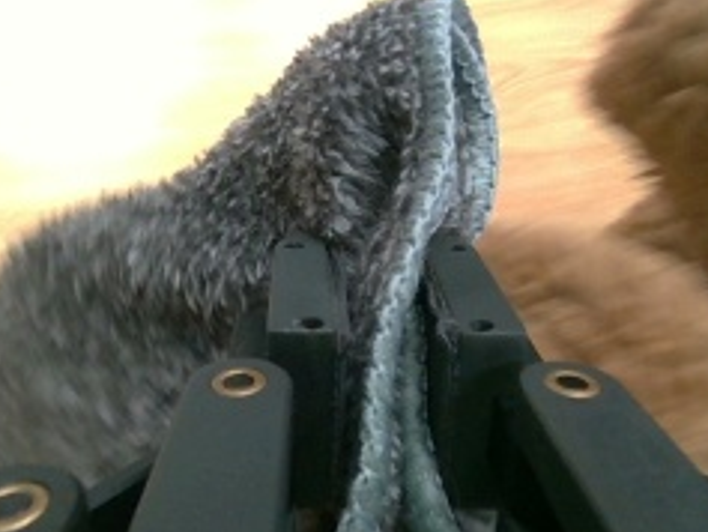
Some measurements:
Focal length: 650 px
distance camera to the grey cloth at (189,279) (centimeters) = 13.2
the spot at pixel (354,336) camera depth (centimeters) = 9.6
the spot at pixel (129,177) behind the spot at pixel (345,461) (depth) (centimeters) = 17.8
